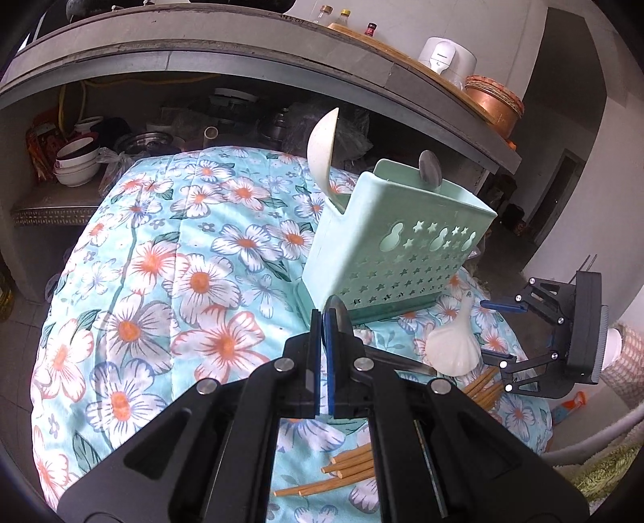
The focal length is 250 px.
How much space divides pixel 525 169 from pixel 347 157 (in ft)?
15.764

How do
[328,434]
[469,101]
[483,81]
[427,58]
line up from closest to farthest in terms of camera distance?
1. [328,434]
2. [469,101]
3. [483,81]
4. [427,58]

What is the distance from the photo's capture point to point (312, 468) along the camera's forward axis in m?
0.114

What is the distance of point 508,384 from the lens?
0.591ft

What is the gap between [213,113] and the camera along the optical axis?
616 mm

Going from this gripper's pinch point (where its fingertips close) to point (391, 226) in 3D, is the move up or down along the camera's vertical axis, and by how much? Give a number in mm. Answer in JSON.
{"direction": "up", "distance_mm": 54}

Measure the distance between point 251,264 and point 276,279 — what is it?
0.028 m

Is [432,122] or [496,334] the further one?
[432,122]

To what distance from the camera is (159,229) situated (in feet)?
0.705

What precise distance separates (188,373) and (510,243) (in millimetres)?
3838

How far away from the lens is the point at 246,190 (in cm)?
31.8

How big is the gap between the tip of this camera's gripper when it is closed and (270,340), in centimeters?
7.1

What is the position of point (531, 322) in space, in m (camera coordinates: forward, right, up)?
(1.358, 1.617, -0.521)

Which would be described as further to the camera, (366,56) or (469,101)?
(469,101)

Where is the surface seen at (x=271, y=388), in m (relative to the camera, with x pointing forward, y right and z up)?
(0.065, -0.016, -0.040)

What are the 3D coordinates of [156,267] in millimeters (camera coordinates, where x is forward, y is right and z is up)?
(180, -145, -10)

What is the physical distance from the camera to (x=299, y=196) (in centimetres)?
35.8

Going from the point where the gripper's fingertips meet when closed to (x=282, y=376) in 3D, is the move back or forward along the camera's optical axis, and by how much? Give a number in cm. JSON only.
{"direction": "back", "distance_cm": 5.9}

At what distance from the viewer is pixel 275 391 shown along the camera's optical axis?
0.066 m

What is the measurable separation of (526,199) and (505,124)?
14.431ft

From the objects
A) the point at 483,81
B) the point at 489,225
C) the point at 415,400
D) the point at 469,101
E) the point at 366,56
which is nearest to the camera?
the point at 415,400

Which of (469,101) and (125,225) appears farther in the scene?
(469,101)

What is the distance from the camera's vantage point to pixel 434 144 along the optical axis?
0.697m

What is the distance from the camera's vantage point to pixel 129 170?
31.6 centimetres

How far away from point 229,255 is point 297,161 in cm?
26.2

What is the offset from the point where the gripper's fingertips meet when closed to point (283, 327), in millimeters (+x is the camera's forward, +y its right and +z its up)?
(65, -33, -24)

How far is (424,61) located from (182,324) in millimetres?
1040
